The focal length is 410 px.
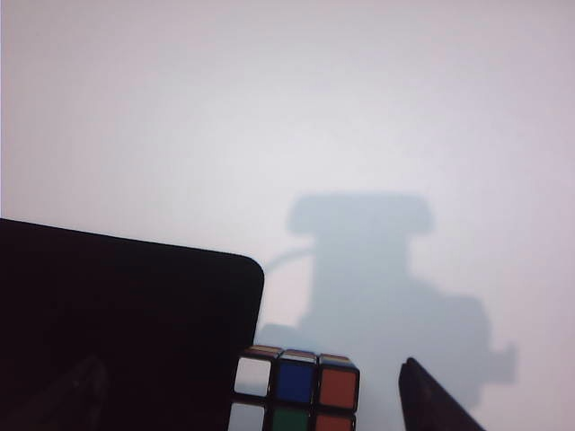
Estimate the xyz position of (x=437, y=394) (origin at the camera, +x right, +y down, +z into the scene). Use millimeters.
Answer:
(30, 38, 86)

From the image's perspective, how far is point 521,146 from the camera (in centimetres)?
26.5

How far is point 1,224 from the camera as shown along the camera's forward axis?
10.52 inches

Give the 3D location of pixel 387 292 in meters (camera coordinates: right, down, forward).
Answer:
(0.057, 0.047, 0.247)

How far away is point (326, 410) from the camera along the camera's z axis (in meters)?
0.179

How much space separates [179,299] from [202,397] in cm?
5.7

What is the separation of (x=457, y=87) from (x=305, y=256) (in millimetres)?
155

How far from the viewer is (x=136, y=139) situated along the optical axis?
0.281m

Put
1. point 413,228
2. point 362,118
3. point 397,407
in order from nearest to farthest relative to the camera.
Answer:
point 397,407, point 413,228, point 362,118

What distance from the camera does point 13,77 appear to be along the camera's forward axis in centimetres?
29.9

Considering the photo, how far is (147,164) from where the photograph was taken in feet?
0.906

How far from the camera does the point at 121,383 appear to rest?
238mm

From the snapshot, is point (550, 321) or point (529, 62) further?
point (529, 62)

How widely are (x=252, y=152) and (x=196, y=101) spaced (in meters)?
0.057

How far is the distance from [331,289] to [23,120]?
0.244 m

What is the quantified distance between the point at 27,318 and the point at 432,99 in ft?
0.966

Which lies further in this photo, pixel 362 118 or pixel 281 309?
pixel 362 118

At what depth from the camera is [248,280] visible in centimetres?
25.0

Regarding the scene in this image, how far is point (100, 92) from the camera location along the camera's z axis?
0.957 feet

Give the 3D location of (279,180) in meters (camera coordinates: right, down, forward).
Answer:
(-0.008, -0.022, 0.268)

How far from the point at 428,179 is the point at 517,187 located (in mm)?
55

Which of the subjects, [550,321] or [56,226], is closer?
[550,321]

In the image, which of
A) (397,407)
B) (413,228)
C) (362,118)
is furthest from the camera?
(362,118)
